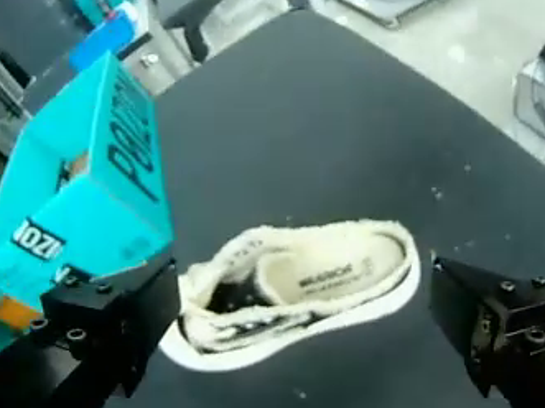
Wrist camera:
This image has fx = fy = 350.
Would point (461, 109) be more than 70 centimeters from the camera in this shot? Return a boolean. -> false
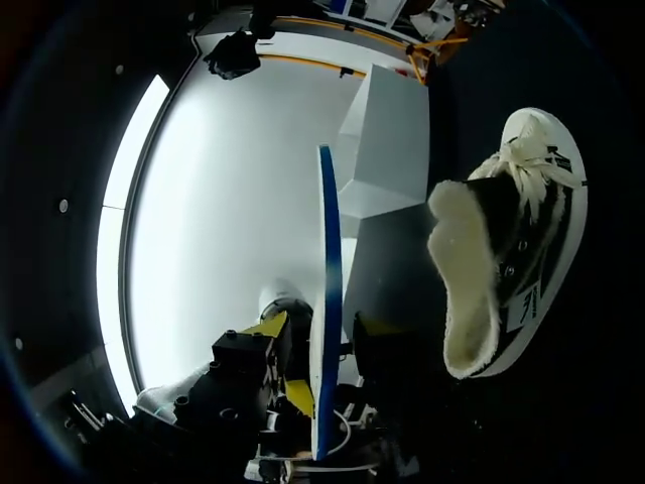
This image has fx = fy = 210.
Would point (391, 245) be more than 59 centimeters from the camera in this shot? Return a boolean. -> false
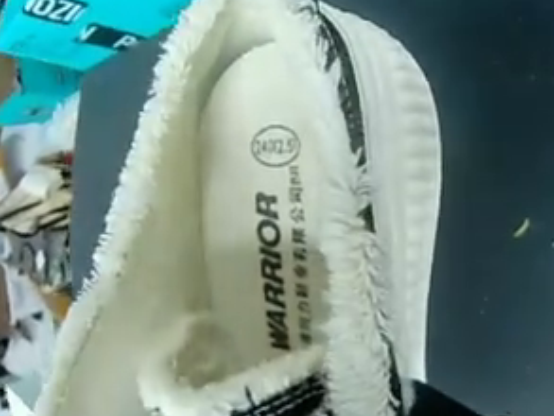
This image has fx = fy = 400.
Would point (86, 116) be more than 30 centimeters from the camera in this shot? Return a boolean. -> true
